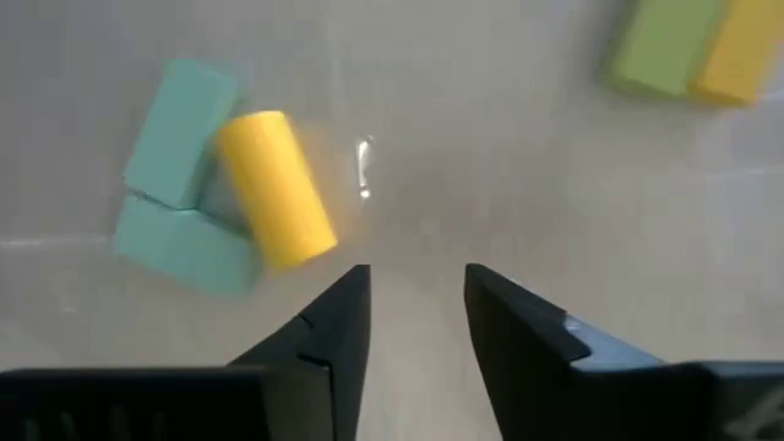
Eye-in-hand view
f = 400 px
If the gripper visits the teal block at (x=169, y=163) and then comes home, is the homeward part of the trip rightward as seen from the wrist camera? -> yes
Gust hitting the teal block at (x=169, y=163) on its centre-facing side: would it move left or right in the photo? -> left
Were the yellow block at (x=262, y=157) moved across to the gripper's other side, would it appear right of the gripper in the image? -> yes
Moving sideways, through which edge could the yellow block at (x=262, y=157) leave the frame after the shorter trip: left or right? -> left
